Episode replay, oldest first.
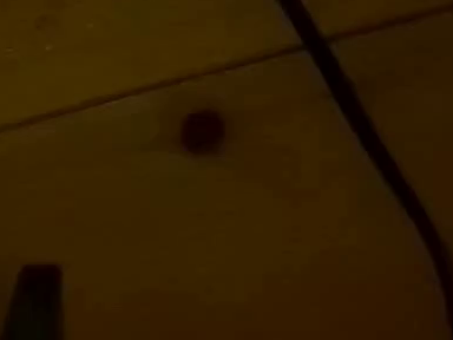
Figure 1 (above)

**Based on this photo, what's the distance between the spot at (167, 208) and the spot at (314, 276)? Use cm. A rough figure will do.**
6 centimeters or so.

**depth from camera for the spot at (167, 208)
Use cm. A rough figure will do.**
Estimated at 35 centimeters.

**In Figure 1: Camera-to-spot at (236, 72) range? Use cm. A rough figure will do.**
About 34 centimeters.

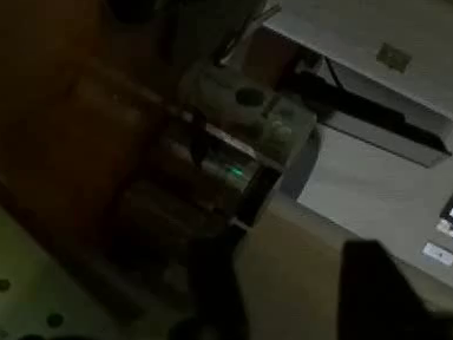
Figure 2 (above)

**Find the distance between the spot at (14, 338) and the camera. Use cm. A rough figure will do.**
20 centimeters, roughly.

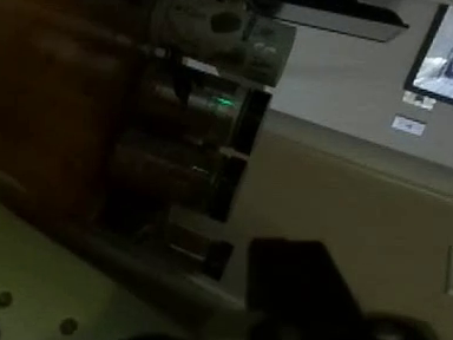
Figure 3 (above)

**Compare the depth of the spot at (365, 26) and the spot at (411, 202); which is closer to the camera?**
It's the spot at (411, 202).

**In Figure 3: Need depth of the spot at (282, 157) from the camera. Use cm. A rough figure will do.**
I'd estimate 87 centimeters.

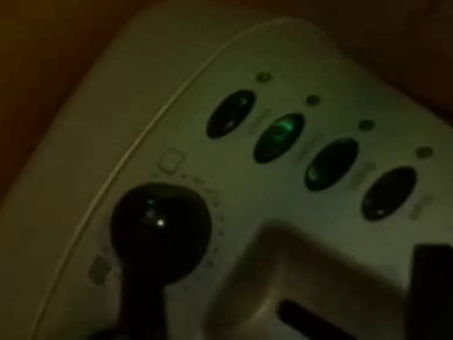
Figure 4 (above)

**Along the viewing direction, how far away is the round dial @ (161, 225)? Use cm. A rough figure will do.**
20 centimeters from the camera.

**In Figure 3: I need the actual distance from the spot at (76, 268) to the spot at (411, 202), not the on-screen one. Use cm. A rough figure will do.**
It's about 69 centimeters.

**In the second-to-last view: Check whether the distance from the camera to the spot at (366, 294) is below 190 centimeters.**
Yes

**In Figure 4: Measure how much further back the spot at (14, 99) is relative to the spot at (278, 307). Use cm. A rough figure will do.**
By about 4 centimeters.

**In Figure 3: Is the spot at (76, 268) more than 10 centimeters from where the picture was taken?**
Yes

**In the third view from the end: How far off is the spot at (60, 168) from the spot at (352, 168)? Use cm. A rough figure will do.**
About 265 centimeters.

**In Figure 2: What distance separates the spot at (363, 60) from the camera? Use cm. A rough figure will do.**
I'd say 174 centimeters.

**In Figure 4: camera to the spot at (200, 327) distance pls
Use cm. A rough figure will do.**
Depth: 20 centimeters.

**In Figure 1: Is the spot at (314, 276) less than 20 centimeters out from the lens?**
No

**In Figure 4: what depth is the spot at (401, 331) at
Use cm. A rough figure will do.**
Around 19 centimeters.

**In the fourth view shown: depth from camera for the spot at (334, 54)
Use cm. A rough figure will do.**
Somewhere near 23 centimeters.

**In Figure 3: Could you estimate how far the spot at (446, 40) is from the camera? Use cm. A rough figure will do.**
Roughly 288 centimeters from the viewpoint.

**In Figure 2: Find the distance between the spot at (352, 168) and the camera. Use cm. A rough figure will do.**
About 307 centimeters from the camera.

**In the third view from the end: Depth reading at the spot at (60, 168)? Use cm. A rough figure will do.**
Estimated at 47 centimeters.

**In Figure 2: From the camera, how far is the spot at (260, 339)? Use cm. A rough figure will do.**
76 centimeters from the camera.

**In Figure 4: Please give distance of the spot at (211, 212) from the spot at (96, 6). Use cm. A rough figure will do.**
I'd say 8 centimeters.

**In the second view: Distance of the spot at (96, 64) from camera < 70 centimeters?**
Yes

